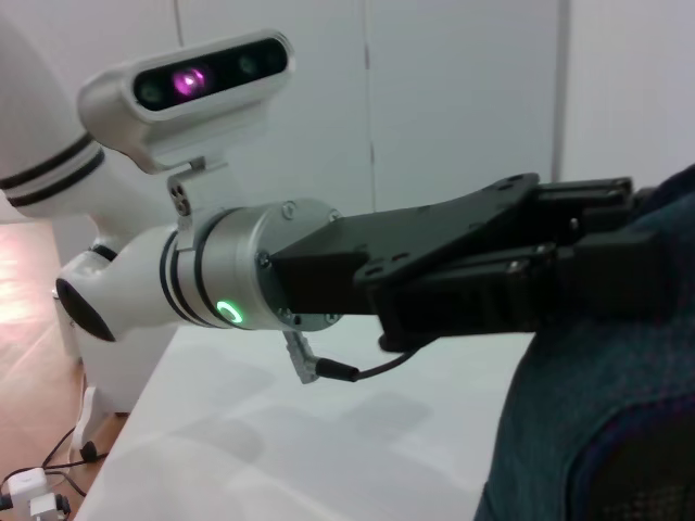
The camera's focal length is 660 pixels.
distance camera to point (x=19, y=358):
2.05 metres
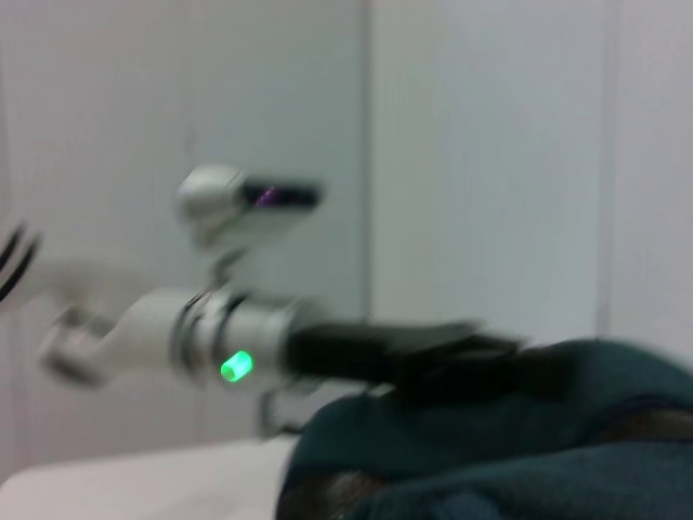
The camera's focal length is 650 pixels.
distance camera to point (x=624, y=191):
0.59 metres
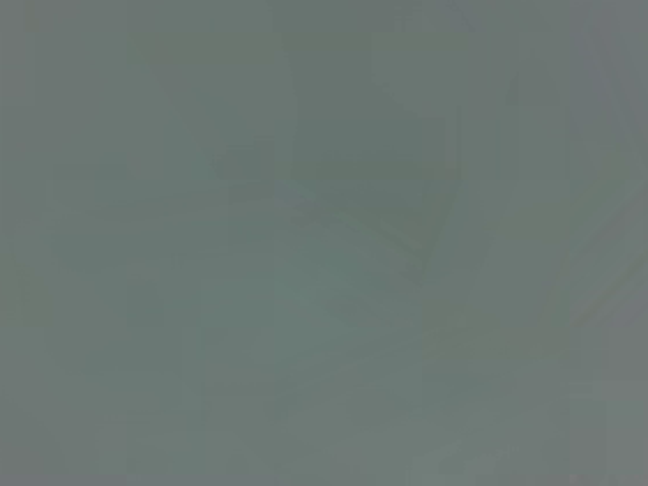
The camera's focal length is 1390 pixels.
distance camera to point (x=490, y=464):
0.40 metres
